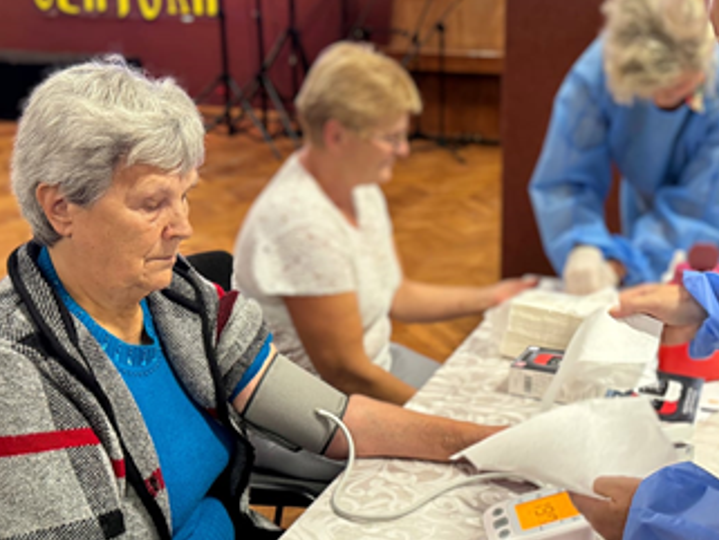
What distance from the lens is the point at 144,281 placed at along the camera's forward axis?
4.16 ft

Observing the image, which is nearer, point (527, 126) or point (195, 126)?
point (195, 126)

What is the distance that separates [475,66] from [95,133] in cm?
610

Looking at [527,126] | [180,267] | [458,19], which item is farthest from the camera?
[458,19]

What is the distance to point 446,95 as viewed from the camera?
738 centimetres

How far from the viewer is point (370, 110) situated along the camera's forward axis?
6.48ft

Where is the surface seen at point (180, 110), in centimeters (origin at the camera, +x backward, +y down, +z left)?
(-128, -20, 23)

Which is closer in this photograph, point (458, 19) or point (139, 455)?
point (139, 455)

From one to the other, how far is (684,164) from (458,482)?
5.12 ft

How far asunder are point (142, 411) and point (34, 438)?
7.9 inches

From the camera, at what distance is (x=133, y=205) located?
1241 mm

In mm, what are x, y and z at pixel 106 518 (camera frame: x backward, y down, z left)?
(-1133, 281, 284)

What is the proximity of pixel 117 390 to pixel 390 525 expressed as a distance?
1.21ft

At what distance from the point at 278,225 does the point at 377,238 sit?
0.30 meters

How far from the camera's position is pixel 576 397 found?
4.75 feet

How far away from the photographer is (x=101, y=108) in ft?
3.97

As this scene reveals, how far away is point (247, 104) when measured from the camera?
312 inches

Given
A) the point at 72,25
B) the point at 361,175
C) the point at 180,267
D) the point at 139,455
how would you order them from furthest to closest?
the point at 72,25 > the point at 361,175 > the point at 180,267 > the point at 139,455

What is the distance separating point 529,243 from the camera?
368cm

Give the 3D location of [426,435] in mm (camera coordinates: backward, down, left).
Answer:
(-1378, 235, -96)

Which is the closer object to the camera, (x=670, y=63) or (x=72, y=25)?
(x=670, y=63)

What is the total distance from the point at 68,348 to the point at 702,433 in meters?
0.89

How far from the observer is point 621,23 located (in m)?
2.32
